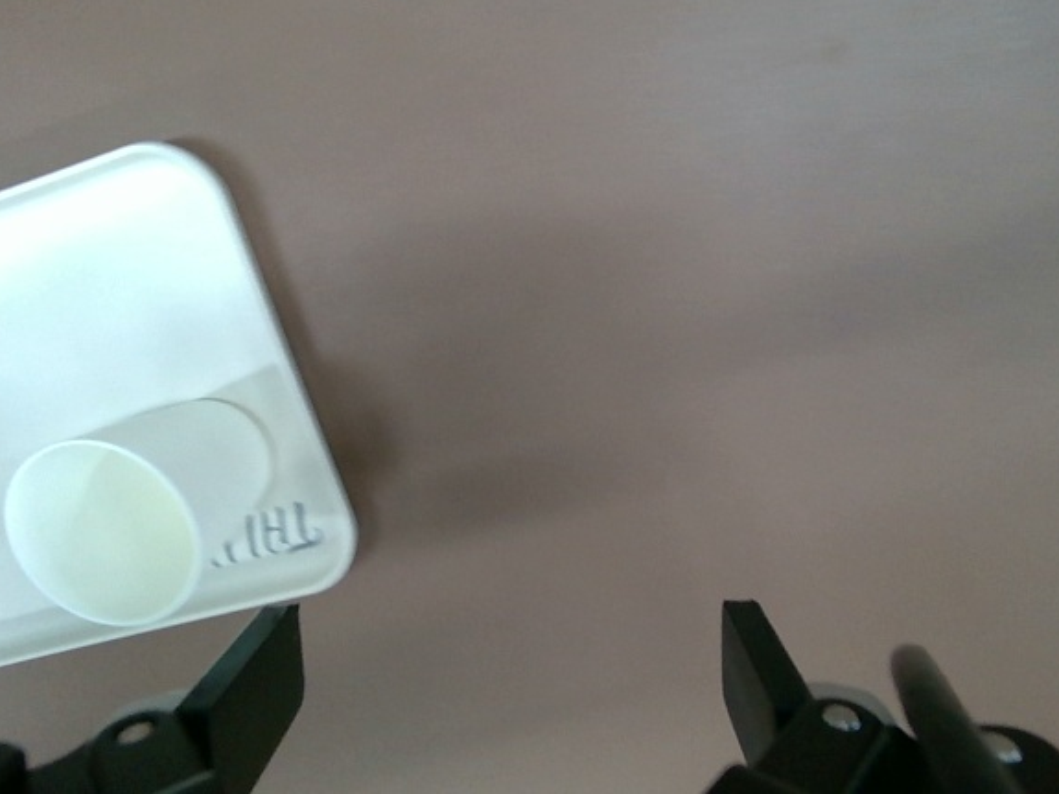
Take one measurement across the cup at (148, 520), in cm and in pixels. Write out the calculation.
True size ≈ 7.4 cm
Opposite edges: (115, 425), (178, 607)
Size in the image = √((178 − 115)² + (607 − 425)²) = 193 px
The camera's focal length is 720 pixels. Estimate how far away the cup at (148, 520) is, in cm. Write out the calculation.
Depth = focal length × true size / size in the image = 720 × 7.4 / 193 = 27.6 cm
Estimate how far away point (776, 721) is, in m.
0.112
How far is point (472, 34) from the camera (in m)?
0.290
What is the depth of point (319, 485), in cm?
34.1
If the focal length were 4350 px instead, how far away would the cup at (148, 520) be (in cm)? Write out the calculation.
Depth = focal length × true size / size in the image = 4350 × 7.4 / 193 = 166.8 cm
